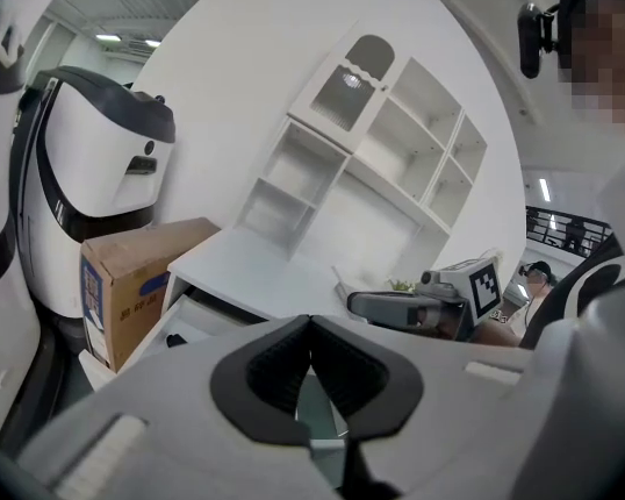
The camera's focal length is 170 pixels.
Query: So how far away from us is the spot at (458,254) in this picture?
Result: 120.4 centimetres
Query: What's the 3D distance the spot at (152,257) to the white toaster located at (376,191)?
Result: There isn't a white toaster in this view.
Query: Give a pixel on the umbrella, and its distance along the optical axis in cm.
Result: I can't spot any umbrella.
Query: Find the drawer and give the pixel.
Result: (188,326)
